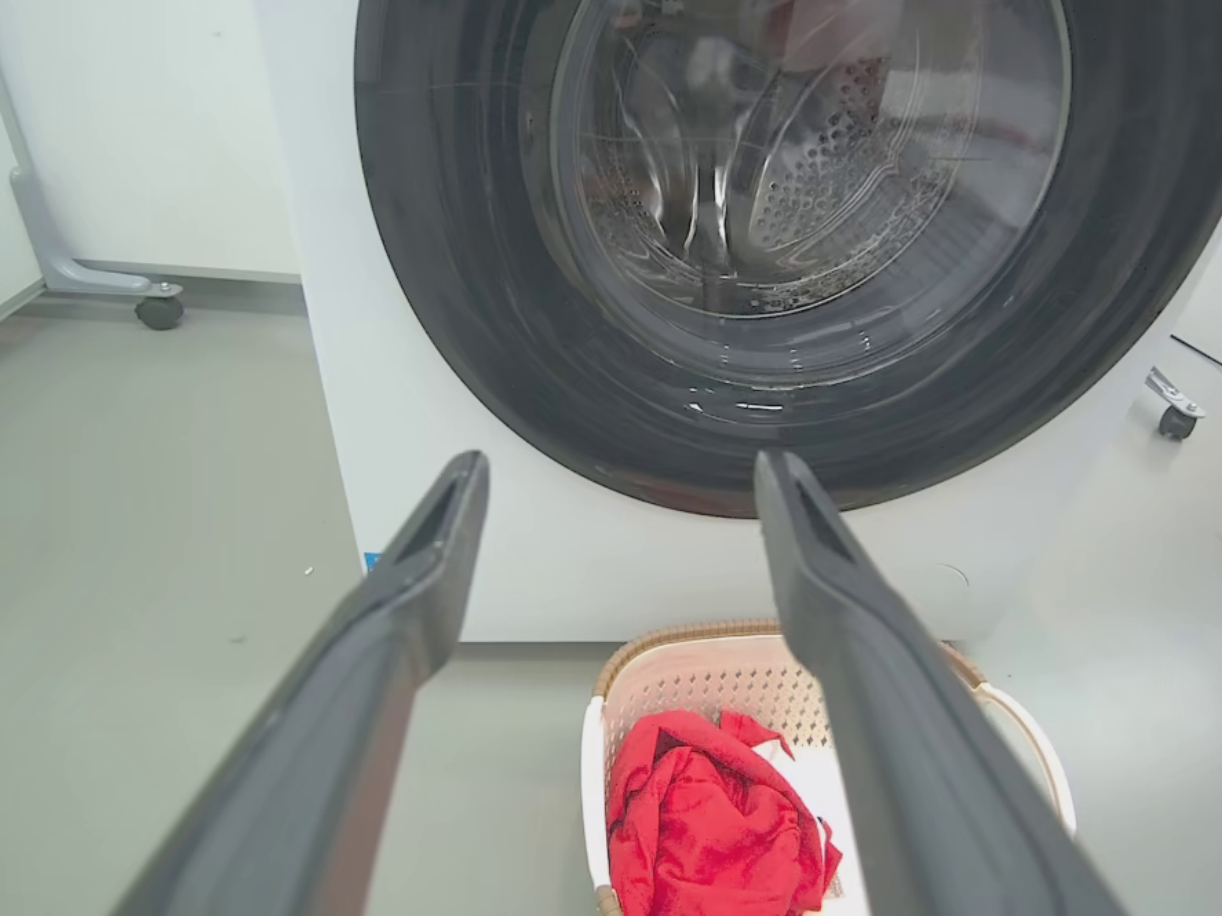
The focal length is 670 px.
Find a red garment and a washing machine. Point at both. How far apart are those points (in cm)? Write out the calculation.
Red garment: pixel (718, 851), depth ≈ 41.8 cm
Washing machine: pixel (755, 188), depth ≈ 44.1 cm
Offset across the image ≈ 42.7 cm
Depth offset = 44.1 - 41.8 = 2.3 cm
Straight-line distance = sqrt(offset across the image^2 + depth offset^2) = sqrt(42.7^2 + 2.3^2) = 42.8 cm
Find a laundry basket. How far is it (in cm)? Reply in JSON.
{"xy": [706, 670], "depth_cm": 53.8}
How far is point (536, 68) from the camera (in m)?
0.344
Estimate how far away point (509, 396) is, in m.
0.449
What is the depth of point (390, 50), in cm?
32.9
